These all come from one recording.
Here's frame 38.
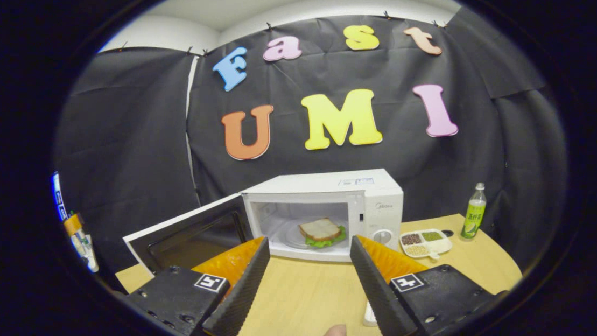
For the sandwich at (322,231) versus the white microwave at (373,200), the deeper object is the sandwich.
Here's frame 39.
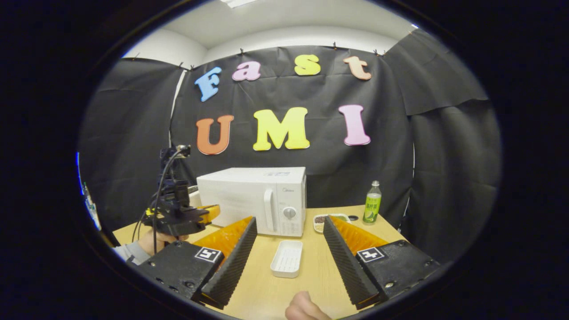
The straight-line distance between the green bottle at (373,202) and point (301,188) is 12.6 inches.
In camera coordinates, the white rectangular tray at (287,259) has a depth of 13.0 inches.
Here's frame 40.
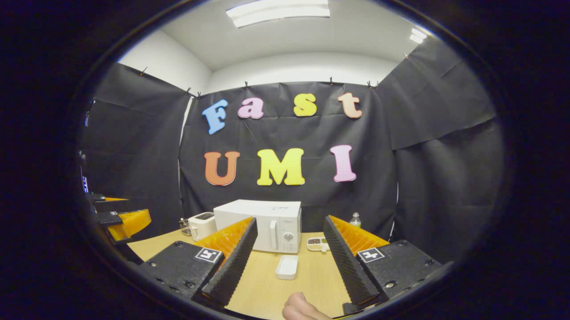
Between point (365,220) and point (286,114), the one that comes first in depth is point (365,220).
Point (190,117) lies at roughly 41.1 inches from the camera.
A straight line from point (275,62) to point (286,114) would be 41.5 inches long.
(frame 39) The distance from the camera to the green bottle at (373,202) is 19.1 inches.
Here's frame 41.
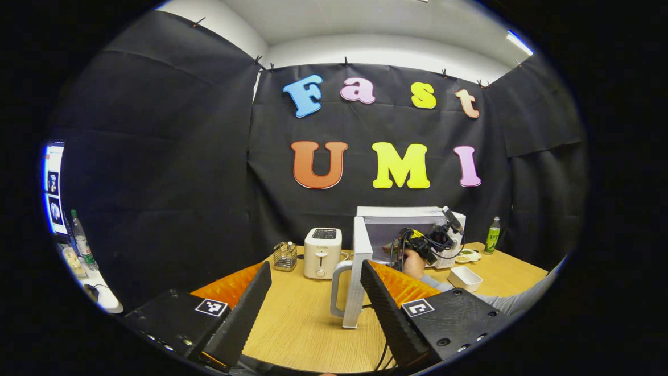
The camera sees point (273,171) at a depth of 37.9 inches.
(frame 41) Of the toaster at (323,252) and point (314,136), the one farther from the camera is point (314,136).
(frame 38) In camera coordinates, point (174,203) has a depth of 32.5 inches.
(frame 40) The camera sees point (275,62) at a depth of 56.0 inches.
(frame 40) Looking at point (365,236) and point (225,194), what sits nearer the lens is point (365,236).
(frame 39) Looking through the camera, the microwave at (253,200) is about 18.2 inches away.
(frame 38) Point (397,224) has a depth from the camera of 12.4 inches.
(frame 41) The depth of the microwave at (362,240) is 13.4 inches.
